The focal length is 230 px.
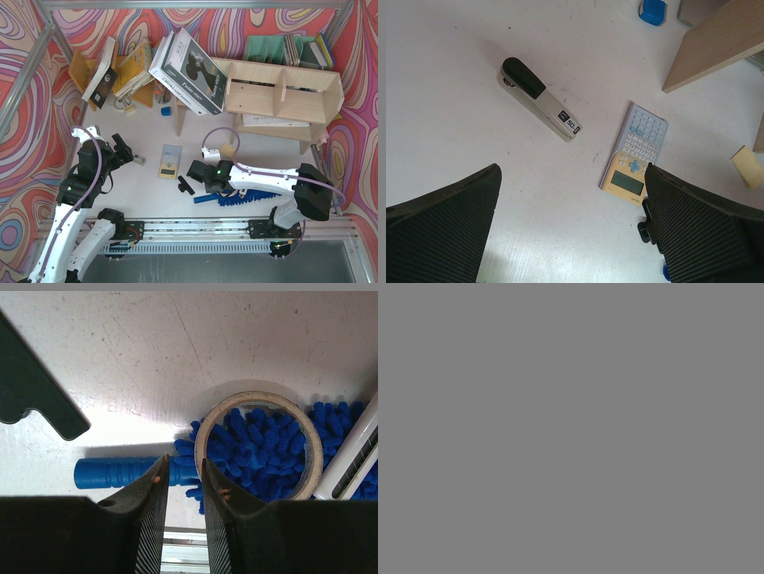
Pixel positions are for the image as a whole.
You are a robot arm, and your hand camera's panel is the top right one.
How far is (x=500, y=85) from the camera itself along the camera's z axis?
35.7cm

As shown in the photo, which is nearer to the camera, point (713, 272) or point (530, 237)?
point (713, 272)

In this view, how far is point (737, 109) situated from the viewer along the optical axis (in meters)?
0.495

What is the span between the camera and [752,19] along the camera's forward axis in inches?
12.15

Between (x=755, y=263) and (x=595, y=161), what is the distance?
32.6 centimetres

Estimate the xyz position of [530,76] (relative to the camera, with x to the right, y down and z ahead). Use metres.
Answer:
(-0.060, -0.087, 0.313)

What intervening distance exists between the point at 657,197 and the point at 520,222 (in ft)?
0.875

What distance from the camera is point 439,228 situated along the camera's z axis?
0.263 ft

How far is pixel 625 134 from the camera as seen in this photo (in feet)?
1.290

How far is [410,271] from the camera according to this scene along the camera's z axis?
69 mm

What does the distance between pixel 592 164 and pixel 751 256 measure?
0.325 meters

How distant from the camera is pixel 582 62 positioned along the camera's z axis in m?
0.402

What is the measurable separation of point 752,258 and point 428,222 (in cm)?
9.7

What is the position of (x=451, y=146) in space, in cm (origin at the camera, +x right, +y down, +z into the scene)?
(-17.7, 0.7, 32.9)

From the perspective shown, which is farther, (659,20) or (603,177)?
(659,20)

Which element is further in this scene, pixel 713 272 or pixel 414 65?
pixel 414 65

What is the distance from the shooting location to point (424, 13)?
1.107ft
